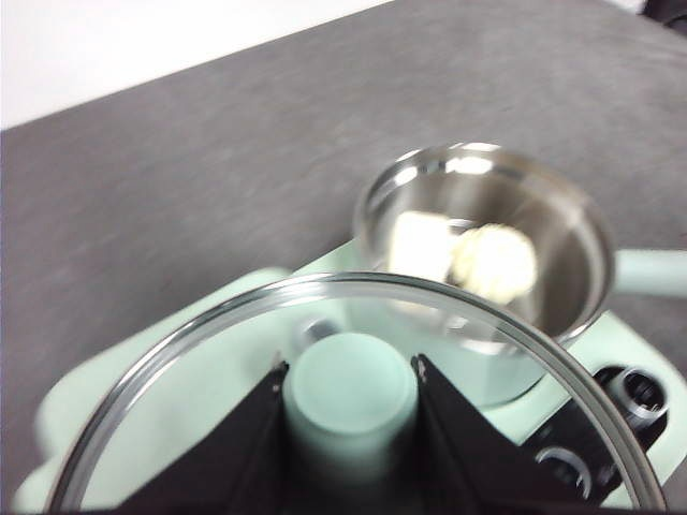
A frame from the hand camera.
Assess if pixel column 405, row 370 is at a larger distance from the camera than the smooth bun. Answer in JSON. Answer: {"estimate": false}
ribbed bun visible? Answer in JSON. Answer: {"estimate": true}
